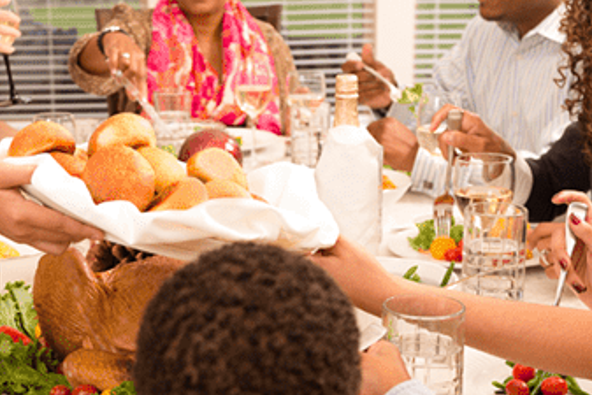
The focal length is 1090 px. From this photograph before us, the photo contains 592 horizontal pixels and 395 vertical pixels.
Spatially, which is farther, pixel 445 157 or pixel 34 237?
pixel 445 157

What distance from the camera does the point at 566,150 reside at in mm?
2491

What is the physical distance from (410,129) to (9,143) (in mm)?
1603

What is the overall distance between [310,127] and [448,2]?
368 centimetres

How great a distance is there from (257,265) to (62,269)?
2.37 feet

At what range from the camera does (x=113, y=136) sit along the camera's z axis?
134 centimetres

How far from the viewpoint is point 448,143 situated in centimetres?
243

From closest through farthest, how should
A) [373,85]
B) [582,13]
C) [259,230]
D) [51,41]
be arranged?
[259,230] < [582,13] < [373,85] < [51,41]

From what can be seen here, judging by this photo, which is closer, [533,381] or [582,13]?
[533,381]

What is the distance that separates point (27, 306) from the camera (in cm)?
157

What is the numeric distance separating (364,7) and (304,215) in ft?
15.9

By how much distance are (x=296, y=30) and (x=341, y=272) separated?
482 centimetres

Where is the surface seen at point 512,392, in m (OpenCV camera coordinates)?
(0.27, 0.24, 1.36)

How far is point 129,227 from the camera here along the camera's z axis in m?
1.22

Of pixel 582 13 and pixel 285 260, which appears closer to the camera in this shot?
pixel 285 260

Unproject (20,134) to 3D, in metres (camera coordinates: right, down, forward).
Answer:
(-0.37, -0.08, 1.45)

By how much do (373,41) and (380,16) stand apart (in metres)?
0.15

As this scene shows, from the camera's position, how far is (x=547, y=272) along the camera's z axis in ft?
6.08

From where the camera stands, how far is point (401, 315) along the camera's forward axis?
1181mm

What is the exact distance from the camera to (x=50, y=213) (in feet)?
4.20

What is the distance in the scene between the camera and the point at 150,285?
1.32 metres

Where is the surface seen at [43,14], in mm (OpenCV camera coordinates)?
(-1371, -986, 5898)

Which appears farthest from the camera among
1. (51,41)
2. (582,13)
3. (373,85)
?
(51,41)
